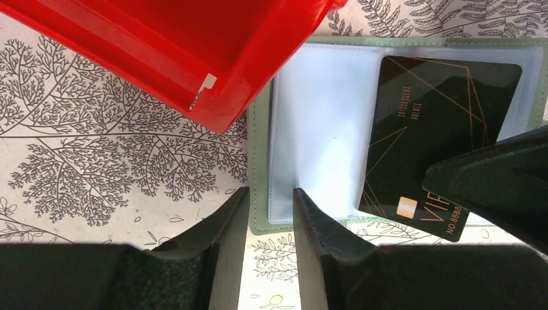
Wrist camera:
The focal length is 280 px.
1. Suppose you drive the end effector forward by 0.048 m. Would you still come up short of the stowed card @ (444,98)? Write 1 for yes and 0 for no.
0
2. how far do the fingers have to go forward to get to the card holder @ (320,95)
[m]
0.030
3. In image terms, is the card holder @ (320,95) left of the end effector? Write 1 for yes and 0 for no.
0
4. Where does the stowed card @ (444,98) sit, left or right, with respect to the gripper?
right
